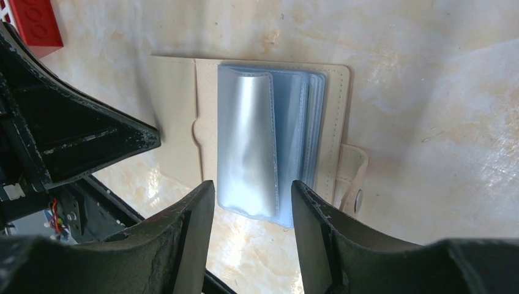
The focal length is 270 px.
To reach the red block at (30, 24), the blue sleeves at (257, 135) would have to move horizontally in the image, toward the left.
the depth move for the red block at (30, 24) to reach the blue sleeves at (257, 135), relative to the camera, is closer
In this shot, the vertical image direction of the blue sleeves at (257, 135) with respect to the red block at (30, 24) is down.
